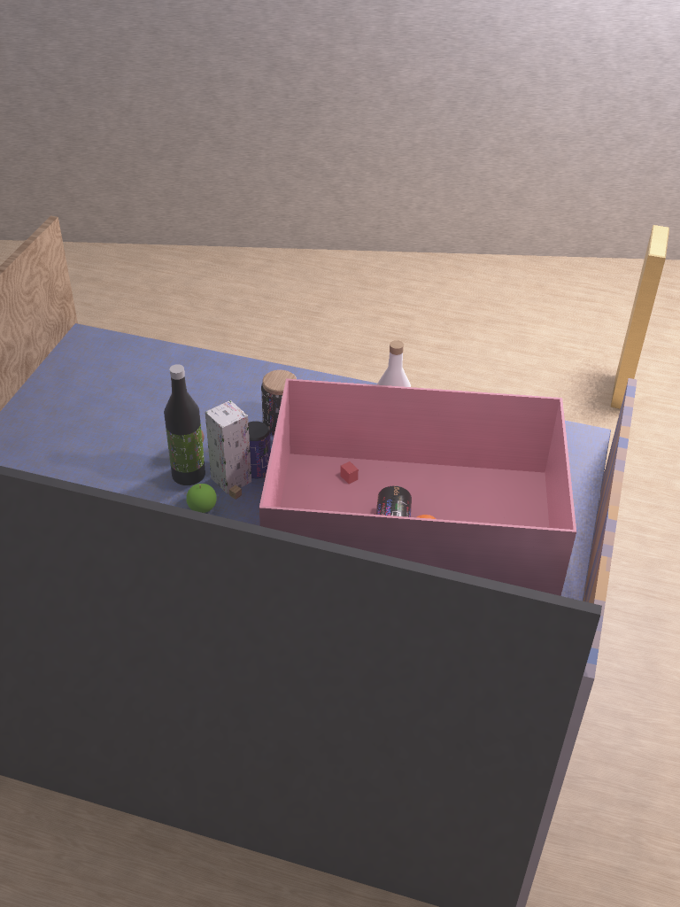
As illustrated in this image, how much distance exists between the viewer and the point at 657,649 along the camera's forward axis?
307.5 cm

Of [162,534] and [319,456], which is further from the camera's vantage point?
[319,456]

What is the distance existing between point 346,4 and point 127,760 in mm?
2922

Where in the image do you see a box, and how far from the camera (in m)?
[228, 445], 2.233 m

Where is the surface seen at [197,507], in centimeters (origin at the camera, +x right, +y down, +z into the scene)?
(-30.6, 11.7, 224.2)

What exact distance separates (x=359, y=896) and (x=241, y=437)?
3.830 feet

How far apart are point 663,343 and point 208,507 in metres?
2.595

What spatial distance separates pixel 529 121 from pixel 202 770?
301.5 centimetres

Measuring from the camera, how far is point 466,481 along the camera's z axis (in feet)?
7.746

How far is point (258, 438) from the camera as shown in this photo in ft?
7.479

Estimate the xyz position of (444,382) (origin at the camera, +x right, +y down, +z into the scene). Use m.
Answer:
(0.400, -0.274, 4.004)

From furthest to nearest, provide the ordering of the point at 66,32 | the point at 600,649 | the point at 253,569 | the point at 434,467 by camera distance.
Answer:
the point at 66,32 → the point at 600,649 → the point at 434,467 → the point at 253,569

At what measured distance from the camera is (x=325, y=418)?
233.8 centimetres

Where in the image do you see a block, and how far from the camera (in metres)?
(349, 472), 2.327 metres

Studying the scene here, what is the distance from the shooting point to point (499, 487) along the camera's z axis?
2.348 meters

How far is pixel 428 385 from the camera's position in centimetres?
398.6

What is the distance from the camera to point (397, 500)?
7.226ft

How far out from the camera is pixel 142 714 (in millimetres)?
2315

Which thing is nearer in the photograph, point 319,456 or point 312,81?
point 319,456
